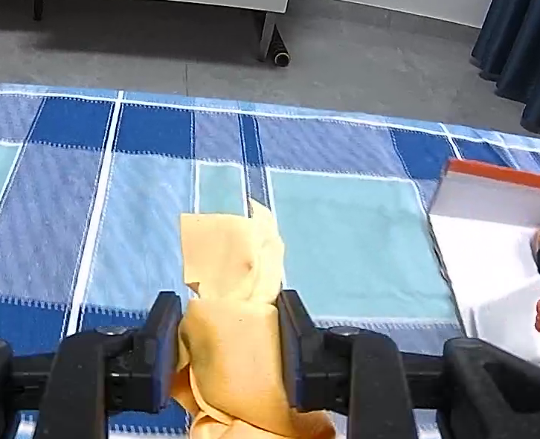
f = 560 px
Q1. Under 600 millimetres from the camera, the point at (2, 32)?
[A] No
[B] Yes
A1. A

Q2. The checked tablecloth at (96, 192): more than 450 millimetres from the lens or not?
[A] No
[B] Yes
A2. A

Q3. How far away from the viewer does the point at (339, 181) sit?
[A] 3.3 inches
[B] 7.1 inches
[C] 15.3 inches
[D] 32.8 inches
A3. C

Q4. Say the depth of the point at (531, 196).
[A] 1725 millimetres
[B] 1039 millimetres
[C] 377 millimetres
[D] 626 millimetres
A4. C

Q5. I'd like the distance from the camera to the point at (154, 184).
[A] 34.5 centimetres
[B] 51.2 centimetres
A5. A

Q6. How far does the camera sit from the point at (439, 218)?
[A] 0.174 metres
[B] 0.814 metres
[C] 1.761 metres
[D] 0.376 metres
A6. D

